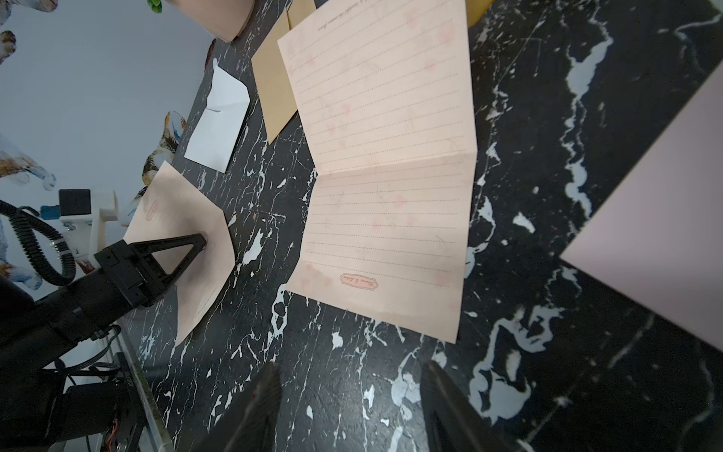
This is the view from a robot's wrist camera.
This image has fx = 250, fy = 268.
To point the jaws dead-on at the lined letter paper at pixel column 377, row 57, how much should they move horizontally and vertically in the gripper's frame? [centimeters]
right: 1.6 and up: 10.7
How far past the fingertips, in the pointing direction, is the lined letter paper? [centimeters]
12.9
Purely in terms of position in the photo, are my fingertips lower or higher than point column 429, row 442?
higher
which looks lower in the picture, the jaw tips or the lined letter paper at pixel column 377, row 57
the jaw tips
